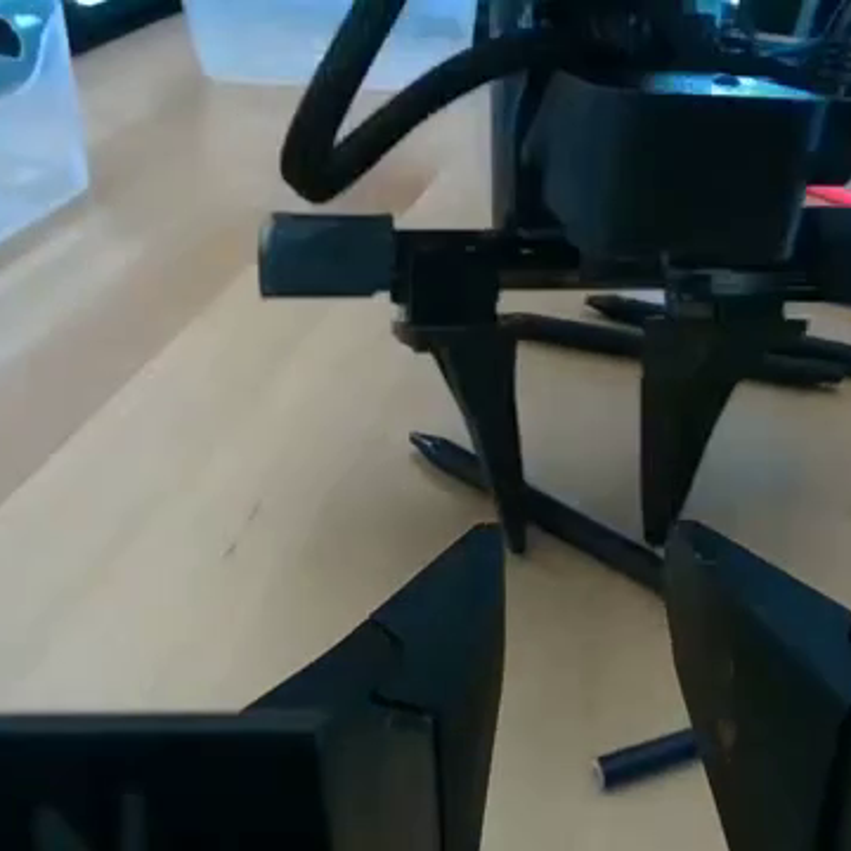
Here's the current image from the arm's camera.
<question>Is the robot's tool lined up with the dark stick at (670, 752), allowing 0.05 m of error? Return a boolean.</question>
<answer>false</answer>
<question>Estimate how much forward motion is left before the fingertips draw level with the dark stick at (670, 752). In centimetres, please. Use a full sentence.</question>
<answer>The approach-axis offset between the TCP and the dark stick at (670, 752) is 6.0 cm.</answer>
